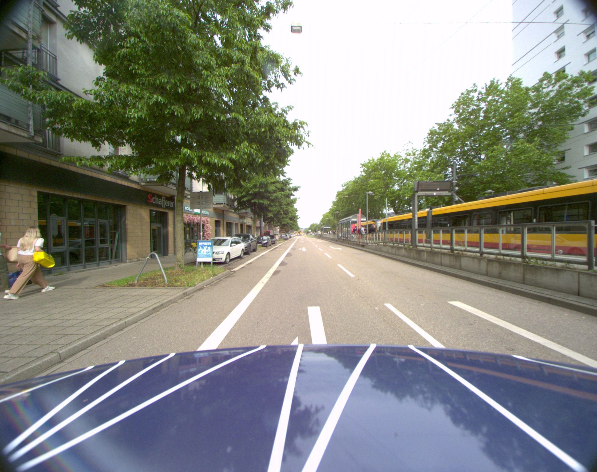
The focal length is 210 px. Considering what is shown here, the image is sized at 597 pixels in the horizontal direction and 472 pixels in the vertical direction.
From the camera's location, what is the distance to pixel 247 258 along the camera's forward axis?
1556 centimetres

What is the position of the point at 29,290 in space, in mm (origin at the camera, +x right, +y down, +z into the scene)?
(-6738, 1375, 5461)

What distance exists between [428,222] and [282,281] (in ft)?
54.7

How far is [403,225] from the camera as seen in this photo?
940 inches

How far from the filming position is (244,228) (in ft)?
110

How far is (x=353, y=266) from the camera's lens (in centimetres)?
1041

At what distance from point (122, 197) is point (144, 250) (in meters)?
3.17

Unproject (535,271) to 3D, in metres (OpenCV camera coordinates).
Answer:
(5.37, 0.81, 4.76)

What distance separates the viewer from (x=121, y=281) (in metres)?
7.63

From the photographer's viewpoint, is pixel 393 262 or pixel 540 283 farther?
pixel 393 262

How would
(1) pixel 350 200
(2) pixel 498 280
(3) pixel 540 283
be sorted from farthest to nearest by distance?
(1) pixel 350 200 → (2) pixel 498 280 → (3) pixel 540 283

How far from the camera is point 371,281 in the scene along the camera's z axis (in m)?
7.14

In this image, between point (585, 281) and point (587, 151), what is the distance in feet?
127

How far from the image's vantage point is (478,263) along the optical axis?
6.29 m

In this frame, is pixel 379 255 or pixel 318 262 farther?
pixel 379 255

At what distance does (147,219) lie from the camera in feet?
41.2

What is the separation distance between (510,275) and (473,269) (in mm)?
1138

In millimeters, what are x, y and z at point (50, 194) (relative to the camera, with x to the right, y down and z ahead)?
(-8846, -1492, 7789)

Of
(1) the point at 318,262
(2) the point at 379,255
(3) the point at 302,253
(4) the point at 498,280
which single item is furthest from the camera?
(3) the point at 302,253

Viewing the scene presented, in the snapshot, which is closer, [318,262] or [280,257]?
[318,262]

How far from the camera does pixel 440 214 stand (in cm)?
1717

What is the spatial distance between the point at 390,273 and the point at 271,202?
15.4m

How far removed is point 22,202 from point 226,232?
18.4 metres
